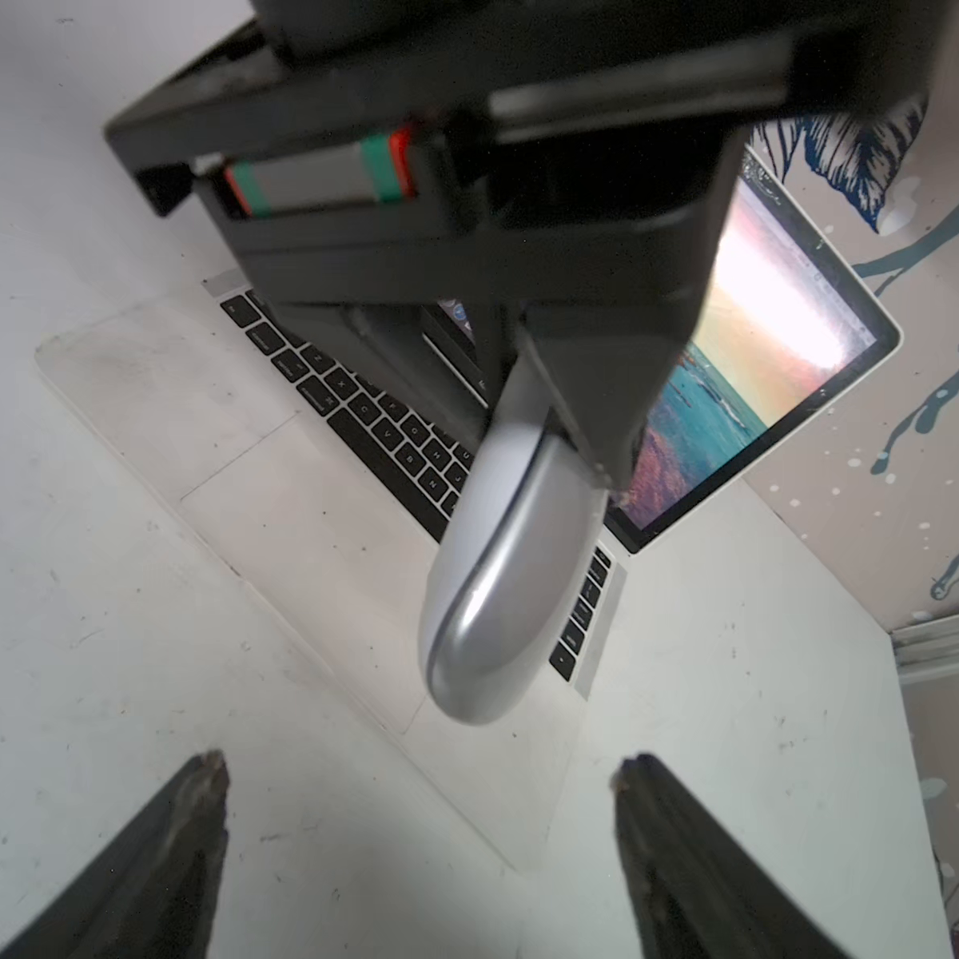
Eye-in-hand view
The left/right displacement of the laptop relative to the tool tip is 2.3 inches to the left.
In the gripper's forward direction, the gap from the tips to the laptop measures 7.3 inches.
